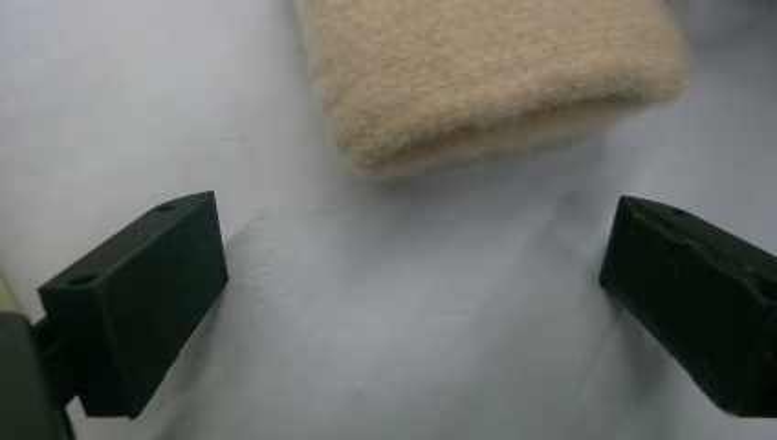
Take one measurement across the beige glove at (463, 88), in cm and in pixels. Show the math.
Physical span ≈ 7.5 cm
Opposite edges: (317, 88), (680, 88)
Span in the image = 680 − 317 = 363 px
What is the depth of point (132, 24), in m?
0.130
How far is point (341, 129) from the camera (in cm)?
8.0
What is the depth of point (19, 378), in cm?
4.7
